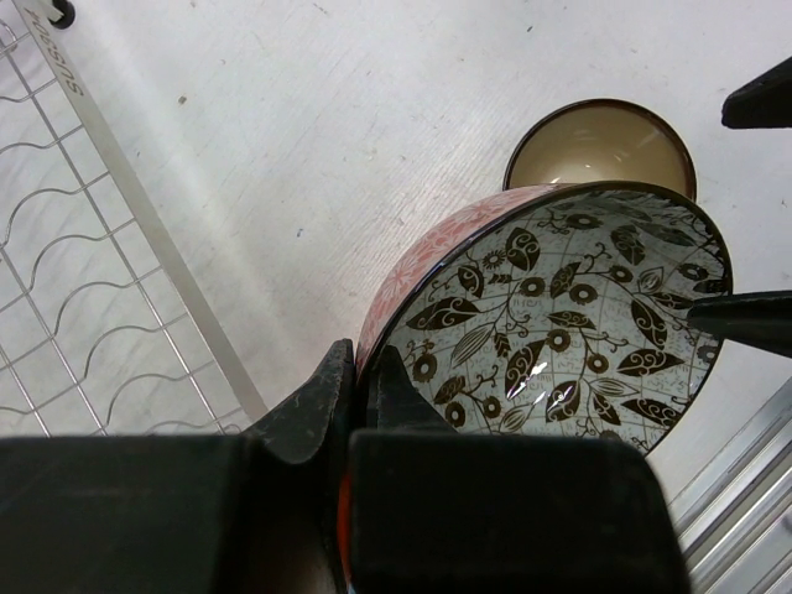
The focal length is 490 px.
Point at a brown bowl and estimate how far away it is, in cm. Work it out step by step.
Location: (595, 139)
Opposite edges: (520, 141), (686, 151)
Size in pixels = √((686 - 520)² + (151 - 141)²) = 166 px
Actual size ≈ 9.6 cm
Depth = focal length · actual size / size in pixels = 490 · 9.6 / 166 = 28.3 cm
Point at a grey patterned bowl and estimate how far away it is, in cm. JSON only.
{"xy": [548, 328], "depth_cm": 18.3}
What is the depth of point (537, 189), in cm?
12.1
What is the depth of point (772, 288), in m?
0.335
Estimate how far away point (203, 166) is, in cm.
37.9
